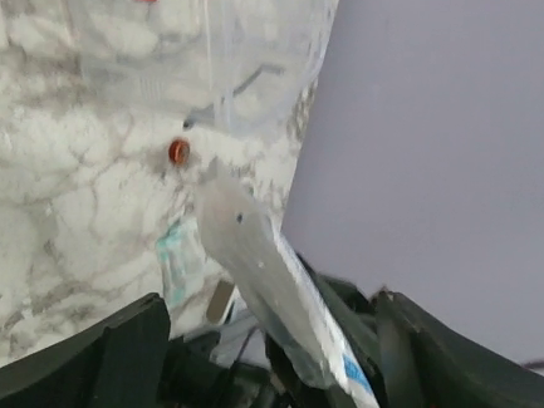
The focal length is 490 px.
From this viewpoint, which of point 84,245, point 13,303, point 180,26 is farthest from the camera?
point 180,26

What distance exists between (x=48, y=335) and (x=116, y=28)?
240 mm

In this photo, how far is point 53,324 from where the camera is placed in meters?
0.388

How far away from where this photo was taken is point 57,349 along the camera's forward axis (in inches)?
3.82

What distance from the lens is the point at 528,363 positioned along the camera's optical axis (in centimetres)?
70.2

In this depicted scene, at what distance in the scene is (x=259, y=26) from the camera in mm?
571

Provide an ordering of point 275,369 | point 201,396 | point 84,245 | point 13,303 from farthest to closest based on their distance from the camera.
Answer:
1. point 201,396
2. point 84,245
3. point 13,303
4. point 275,369

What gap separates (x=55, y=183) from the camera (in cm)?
35.7

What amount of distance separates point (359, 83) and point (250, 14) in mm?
307

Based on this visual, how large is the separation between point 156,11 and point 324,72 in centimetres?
45.9

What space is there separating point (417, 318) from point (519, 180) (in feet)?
2.270

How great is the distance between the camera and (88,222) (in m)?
0.396

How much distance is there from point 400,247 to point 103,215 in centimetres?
50.4

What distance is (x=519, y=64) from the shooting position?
0.720m

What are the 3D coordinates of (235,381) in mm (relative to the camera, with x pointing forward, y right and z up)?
(523, -39, -192)

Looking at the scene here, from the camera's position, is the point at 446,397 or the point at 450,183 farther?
the point at 450,183

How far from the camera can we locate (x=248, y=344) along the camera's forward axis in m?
0.792

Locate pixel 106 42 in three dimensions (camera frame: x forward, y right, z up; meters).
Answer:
(0.366, -0.118, 0.115)

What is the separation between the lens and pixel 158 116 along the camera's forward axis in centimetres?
44.7

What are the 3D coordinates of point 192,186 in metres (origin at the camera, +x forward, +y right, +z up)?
(0.528, -0.083, 0.018)

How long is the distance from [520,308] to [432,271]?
0.452ft

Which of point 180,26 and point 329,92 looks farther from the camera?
point 329,92

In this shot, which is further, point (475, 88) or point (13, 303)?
point (475, 88)
